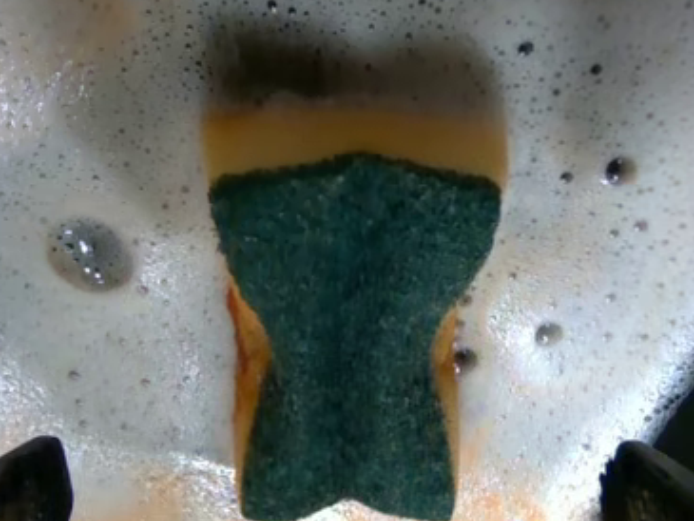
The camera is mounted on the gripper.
- What move in the gripper's own frame would carry the fingertips to the rust-stained pan at x=67, y=137?
- Left by 5.1 centimeters, then up by 4.0 centimeters, then forward by 4.6 centimeters
